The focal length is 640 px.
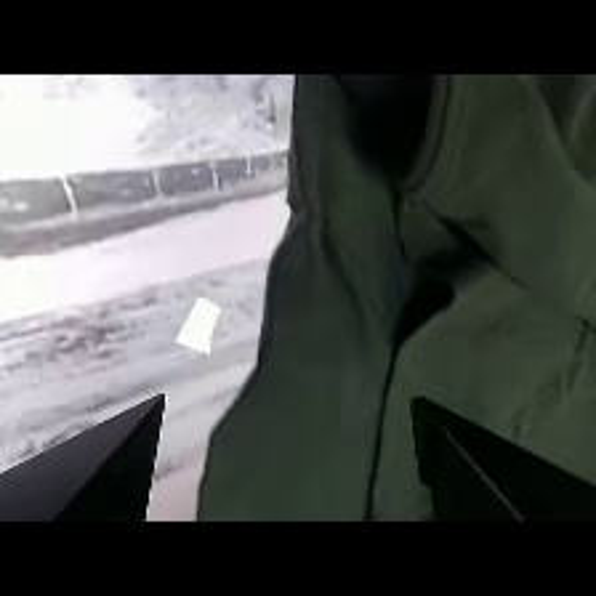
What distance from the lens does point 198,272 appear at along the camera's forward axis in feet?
0.738

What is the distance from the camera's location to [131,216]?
201mm

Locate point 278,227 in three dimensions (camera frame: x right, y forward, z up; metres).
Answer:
(0.000, 0.240, 0.031)

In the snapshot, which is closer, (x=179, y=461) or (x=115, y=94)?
(x=115, y=94)

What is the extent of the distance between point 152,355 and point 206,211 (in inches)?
2.11

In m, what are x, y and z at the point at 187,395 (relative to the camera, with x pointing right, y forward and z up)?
(-0.035, 0.241, -0.032)

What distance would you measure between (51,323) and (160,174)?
2.26 inches

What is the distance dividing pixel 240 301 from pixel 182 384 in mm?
38

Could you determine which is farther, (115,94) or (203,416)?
(203,416)

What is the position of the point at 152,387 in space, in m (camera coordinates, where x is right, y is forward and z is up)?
(-0.045, 0.229, -0.027)

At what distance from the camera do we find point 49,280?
0.627 feet

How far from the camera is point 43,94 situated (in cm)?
16.9

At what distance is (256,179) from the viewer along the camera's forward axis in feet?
0.740

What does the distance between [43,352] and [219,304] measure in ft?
0.215

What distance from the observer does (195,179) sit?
8.28 inches

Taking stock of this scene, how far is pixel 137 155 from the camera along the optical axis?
0.636 feet

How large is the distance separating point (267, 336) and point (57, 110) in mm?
125

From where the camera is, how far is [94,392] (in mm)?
213

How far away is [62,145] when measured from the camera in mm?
178

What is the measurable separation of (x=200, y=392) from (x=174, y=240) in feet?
0.206
